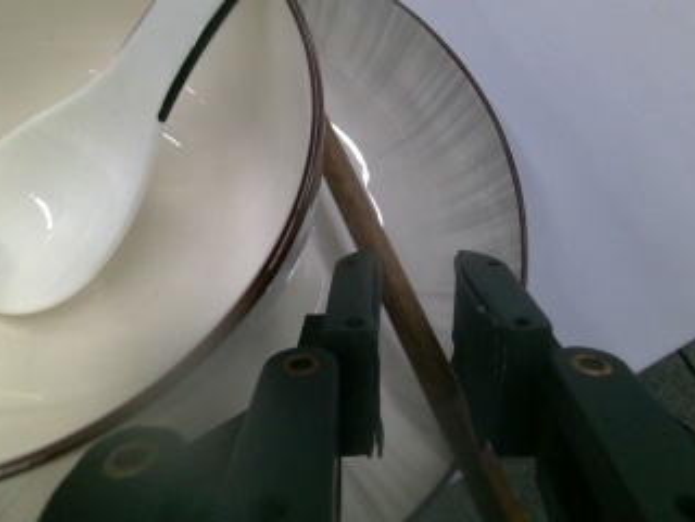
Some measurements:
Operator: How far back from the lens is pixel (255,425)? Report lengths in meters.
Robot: The camera is 0.058 meters from pixel (255,425).
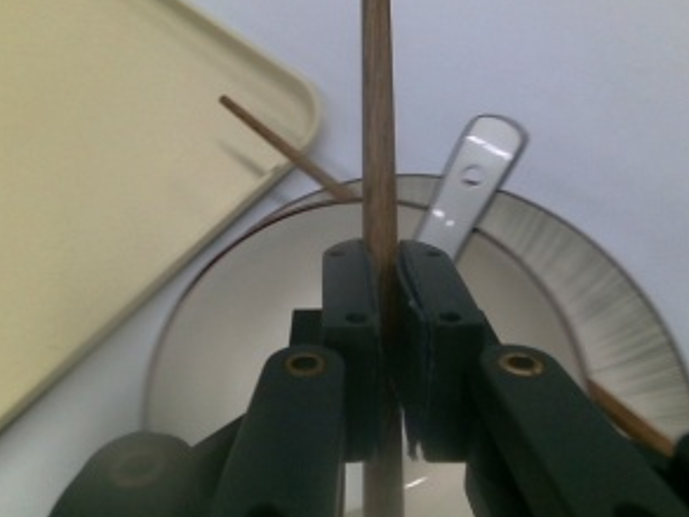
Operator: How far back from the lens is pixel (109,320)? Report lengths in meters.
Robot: The camera is 0.215 meters from pixel (109,320).
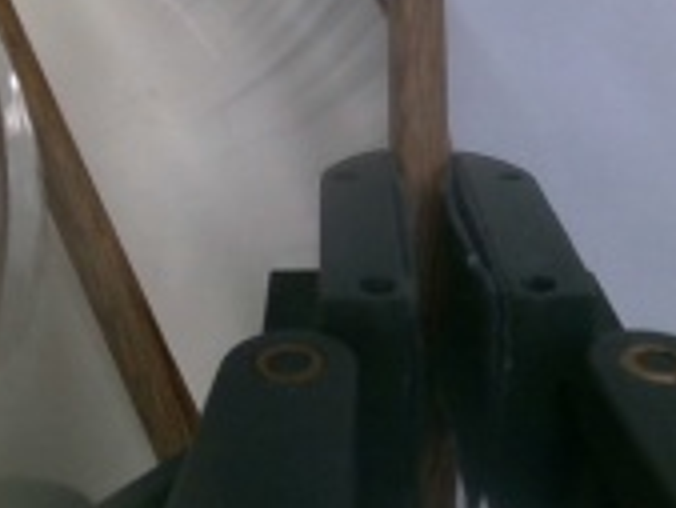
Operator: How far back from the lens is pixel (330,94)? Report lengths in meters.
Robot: The camera is 0.135 meters from pixel (330,94).
